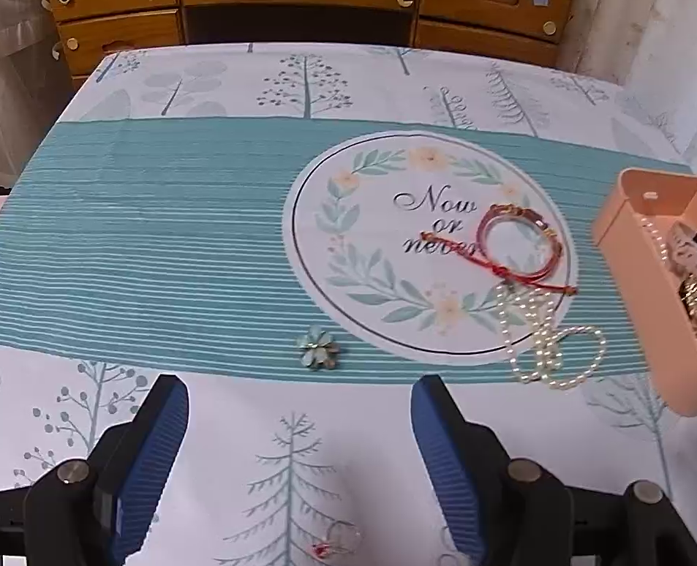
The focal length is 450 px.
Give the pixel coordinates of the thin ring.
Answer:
(334, 541)

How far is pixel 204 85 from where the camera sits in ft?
1.268

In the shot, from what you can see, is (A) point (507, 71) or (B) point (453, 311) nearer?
(B) point (453, 311)

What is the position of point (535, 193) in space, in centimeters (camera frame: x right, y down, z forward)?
(14.9, -6.8, 32.8)

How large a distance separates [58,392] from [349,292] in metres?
0.176

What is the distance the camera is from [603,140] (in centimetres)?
39.1

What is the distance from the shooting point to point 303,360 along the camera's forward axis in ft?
0.763

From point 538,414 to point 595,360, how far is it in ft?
0.183

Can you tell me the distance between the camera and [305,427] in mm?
211

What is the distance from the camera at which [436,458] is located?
10.1 cm

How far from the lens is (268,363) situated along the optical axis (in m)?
0.230

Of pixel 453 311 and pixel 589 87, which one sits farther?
pixel 589 87

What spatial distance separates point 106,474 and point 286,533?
0.134 metres

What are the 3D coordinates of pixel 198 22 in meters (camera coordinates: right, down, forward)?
(-0.314, -0.564, 0.815)

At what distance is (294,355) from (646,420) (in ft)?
0.711

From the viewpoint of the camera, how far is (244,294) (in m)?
0.254

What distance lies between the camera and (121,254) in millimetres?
261
